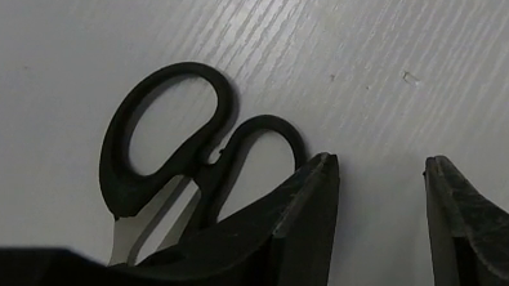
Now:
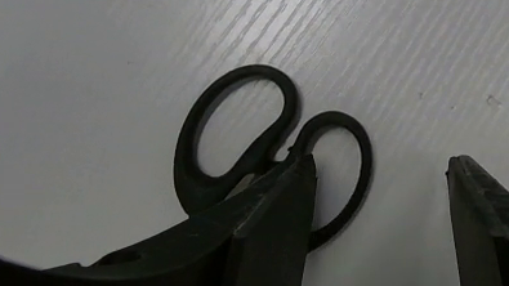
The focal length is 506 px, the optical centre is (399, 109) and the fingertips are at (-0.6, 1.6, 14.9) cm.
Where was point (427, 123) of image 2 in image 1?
[342, 105]
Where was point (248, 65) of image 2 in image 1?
[182, 61]
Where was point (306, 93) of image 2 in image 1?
[240, 92]
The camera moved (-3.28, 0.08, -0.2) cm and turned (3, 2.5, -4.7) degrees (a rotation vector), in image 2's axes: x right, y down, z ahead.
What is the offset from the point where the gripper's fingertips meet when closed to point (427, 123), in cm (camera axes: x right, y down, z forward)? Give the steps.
Match in image 1: (342, 105)
Lens distortion: small
Corrected for the turn = (342, 105) rotated by (-3, -2.5, 4.7) degrees = (319, 126)
Disparity in x = 319 - 427 = -108 px
Pixels from centre = 319 - 399 = -80 px
Depth = (focal length · move right - pixels from centre · move ahead) / disparity = (506 · (-3.28) - (-80) · (-0.2)) / (-108) = (-1659.68 - 16) / (-108) = -1675.68 / (-108) = 15.5 cm
Right of the camera = (x - centre x) · depth / focal length = (427 - 399) · 15.5 / 506 = 0.9 cm
Down from the camera = (y - centre y) · depth / focal length = (123 - 109) · 15.5 / 506 = 0.4 cm
Offset = (right, down, depth) - fingertips = (0.9, 0.4, 15.5) - (-0.6, 1.6, 14.9) = (1.5, -1.2, 0.6) cm
Is that point where the fingertips would close? maybe
